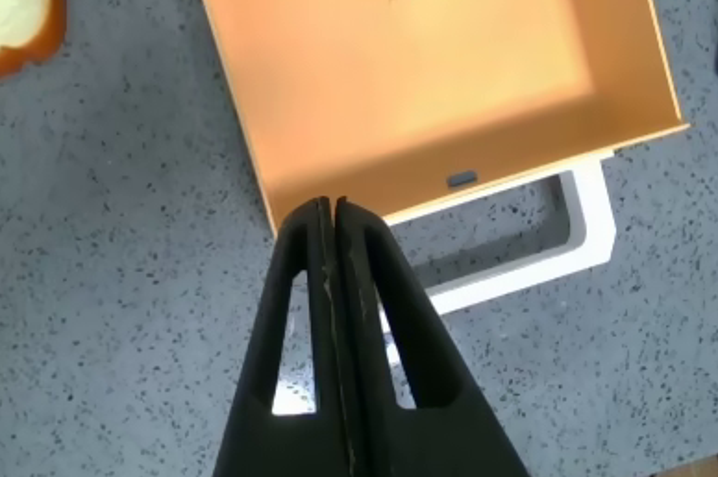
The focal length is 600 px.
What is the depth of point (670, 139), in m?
0.331
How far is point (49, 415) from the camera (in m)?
0.327
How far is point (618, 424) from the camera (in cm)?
34.0
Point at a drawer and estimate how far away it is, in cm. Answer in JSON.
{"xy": [420, 45], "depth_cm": 31.8}
